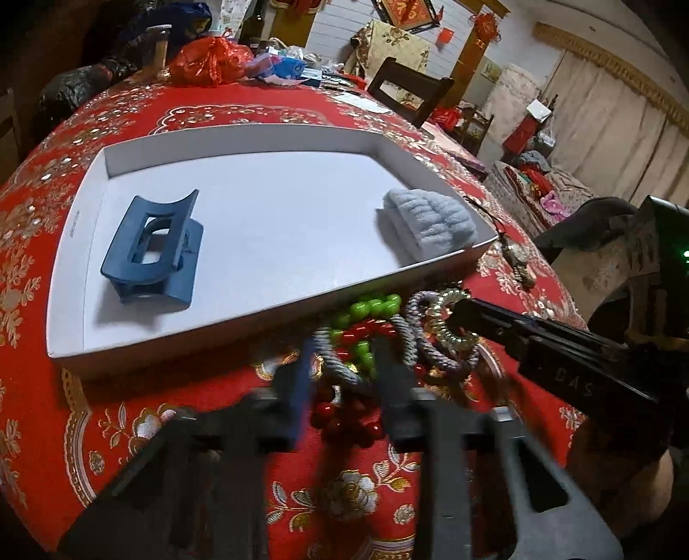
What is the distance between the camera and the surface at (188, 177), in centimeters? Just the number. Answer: 19.7
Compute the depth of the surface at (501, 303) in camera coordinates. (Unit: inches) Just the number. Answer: 8.6
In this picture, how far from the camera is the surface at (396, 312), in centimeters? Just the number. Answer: 15.1
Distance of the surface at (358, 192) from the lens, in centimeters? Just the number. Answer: 25.2
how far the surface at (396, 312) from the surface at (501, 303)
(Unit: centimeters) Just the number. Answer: 13.7
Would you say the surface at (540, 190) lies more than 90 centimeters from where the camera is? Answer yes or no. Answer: yes
